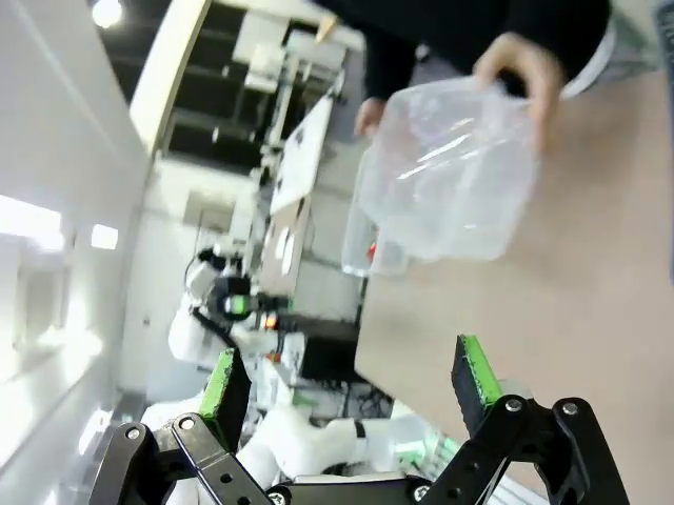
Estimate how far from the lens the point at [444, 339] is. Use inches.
28
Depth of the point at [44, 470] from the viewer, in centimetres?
216
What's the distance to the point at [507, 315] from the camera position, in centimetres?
57
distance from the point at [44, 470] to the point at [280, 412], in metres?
2.97
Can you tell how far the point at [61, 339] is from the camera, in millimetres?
2688
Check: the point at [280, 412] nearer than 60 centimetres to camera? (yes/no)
no
